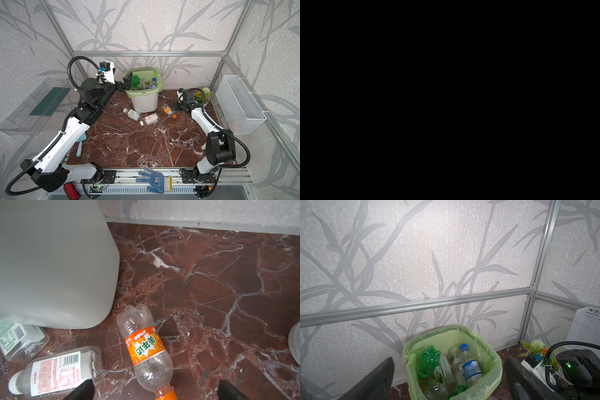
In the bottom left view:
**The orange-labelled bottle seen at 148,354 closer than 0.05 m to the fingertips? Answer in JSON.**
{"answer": false}

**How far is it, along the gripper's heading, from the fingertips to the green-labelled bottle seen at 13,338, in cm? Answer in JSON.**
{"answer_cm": 14.1}

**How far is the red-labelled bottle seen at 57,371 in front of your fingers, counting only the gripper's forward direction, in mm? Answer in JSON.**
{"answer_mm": 87}

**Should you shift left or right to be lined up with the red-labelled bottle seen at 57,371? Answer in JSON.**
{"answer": "left"}

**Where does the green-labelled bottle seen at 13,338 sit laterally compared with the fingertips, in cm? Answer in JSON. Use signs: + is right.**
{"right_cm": -27.1}

